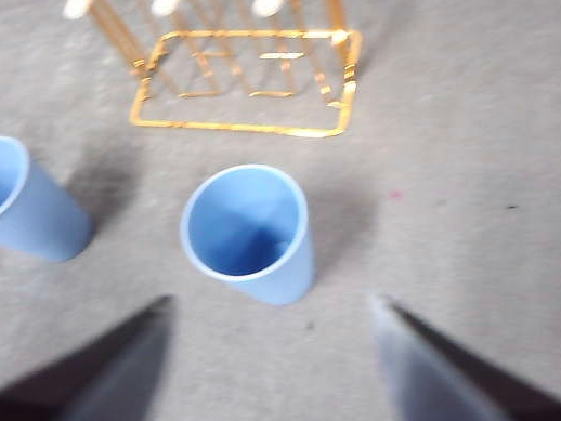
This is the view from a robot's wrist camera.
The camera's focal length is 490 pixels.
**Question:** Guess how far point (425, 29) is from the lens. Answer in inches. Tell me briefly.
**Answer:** The camera sees point (425, 29) at a depth of 19.2 in.

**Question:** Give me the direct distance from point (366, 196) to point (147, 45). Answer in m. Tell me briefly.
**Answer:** In the real scene, point (366, 196) and point (147, 45) are separated by 0.325 m, point to point.

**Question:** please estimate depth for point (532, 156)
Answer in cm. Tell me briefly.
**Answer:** The camera sees point (532, 156) at a depth of 40.3 cm.

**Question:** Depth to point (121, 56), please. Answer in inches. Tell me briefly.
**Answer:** Point (121, 56) appears at a camera distance of 22.5 in.

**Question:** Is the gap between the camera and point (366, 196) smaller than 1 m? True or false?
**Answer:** true

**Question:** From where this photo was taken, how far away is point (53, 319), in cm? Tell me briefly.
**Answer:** Point (53, 319) sits 43.4 cm from the camera.

